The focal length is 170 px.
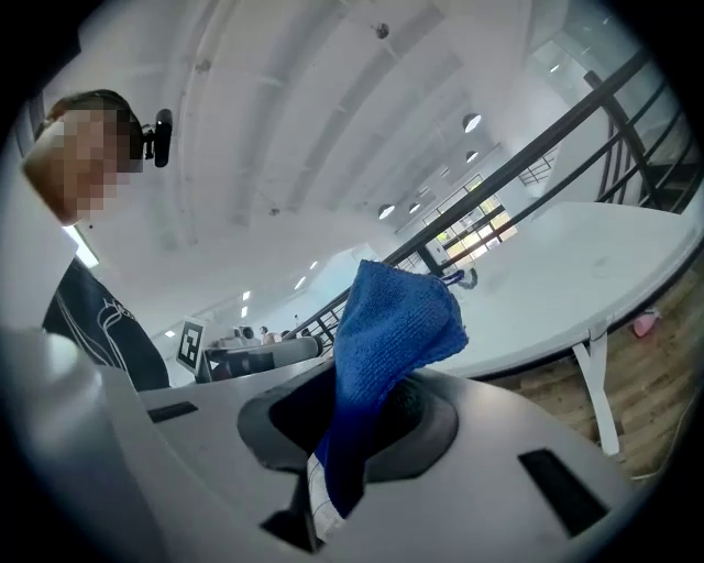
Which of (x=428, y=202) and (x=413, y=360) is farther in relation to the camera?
(x=428, y=202)

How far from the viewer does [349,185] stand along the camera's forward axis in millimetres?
4878

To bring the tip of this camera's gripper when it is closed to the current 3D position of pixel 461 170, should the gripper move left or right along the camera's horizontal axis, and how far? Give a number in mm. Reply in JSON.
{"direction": "right", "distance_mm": 4580}

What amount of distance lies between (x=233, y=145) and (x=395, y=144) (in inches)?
169.85

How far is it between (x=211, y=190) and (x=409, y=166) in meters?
6.148

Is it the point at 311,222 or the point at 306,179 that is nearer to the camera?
the point at 306,179

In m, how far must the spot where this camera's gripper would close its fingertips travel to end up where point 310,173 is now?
4.513

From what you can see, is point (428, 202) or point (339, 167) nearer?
point (339, 167)

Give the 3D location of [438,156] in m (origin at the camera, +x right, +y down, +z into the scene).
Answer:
(3.393, -4.829, 5.255)

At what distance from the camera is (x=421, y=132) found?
3.921 meters

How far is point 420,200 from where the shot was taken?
6996mm

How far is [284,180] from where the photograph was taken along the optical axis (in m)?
3.323

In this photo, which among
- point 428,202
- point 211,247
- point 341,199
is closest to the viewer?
point 211,247

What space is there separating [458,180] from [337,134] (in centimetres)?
581.8

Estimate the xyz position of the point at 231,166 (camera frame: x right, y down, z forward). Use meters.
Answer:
(-2.091, -1.952, 2.179)

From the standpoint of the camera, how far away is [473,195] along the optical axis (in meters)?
0.691

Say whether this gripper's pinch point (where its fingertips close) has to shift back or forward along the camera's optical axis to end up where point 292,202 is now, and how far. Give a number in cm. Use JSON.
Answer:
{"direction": "forward", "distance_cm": 402.5}

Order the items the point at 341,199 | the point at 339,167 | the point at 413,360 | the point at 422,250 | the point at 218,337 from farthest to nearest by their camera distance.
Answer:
the point at 341,199
the point at 339,167
the point at 422,250
the point at 218,337
the point at 413,360

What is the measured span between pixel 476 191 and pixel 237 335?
41.94 inches

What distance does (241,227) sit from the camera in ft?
11.331

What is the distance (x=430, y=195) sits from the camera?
6653 millimetres

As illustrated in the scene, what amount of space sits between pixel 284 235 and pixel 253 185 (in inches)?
67.94

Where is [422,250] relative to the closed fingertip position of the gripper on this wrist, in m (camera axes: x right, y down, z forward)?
(0.435, -0.228, 0.849)

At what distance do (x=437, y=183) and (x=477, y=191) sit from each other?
7.229 metres

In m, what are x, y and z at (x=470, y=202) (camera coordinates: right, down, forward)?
(0.614, -0.397, 0.716)

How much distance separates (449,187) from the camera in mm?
6197

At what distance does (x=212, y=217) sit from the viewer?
271.4cm
